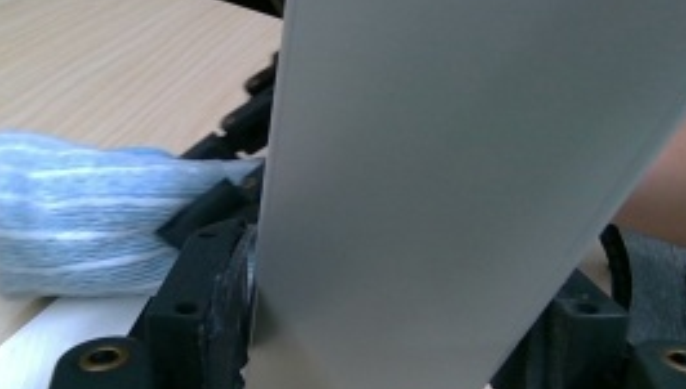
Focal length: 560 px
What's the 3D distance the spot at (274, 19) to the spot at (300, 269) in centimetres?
approx 45.9cm

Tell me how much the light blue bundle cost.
I can't tell the price of the light blue bundle from the photo.

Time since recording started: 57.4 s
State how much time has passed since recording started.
57.4 s have passed since recording started.

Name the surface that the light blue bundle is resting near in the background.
The light blue bundle is next to a pale wood-grain surface.

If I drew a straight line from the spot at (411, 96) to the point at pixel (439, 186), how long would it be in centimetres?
About 1.2cm apart.

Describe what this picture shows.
A large plain grey panel fills the middle of the view between black gripper parts, with a light blue bundle on the left and a pale wood-grain surface behind.

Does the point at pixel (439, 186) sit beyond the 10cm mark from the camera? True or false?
False

